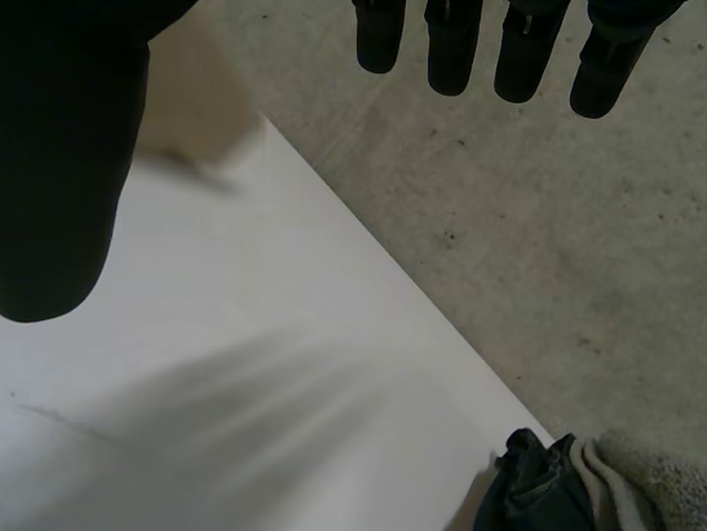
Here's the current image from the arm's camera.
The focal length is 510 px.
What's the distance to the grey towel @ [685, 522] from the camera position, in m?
0.212 m

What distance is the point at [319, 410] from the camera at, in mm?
329 mm

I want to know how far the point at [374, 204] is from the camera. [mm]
695 mm

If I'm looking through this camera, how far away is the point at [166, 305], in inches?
11.8 in

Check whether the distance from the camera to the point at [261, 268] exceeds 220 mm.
yes

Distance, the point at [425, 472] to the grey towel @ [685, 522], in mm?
179 mm

